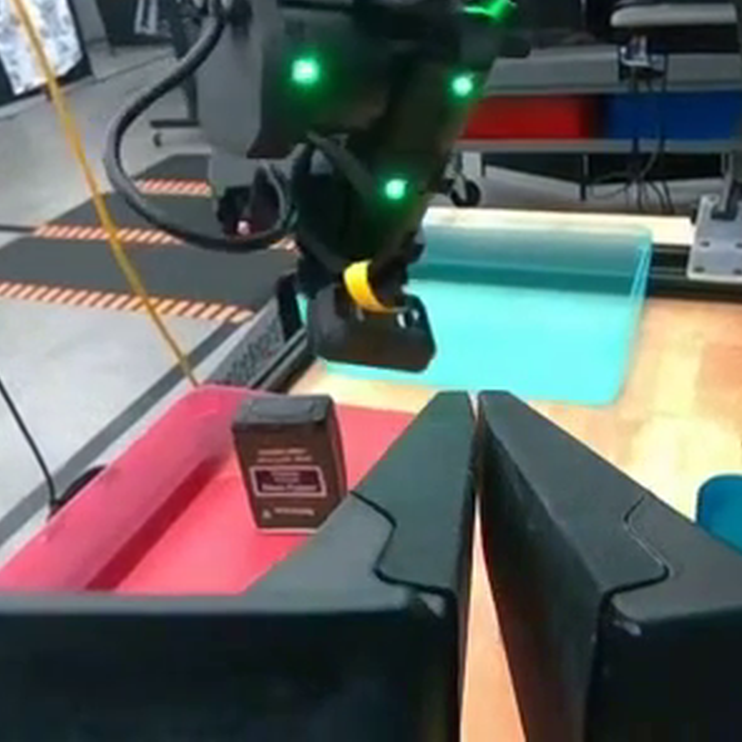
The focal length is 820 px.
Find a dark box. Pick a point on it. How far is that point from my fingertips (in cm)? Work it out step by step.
Where the fingertips would meet: pixel (470, 440), depth ≈ 11.0 cm
Dark box: pixel (282, 428), depth ≈ 46.1 cm
Forward = object depth - fingertip depth = 46.1 - 11.0 = 35.1 cm
Right of the fingertips ≈ -7.3 cm
Down from the fingertips ≈ 5.5 cm
Total distance = sqrt(forward^2 + right^2 + down^2) = sqrt(35.1^2 + (-7.3)^2 + 5.5^2) = 36.3 cm
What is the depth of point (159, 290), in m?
2.929
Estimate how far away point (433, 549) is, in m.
0.065
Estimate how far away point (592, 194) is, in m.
2.808
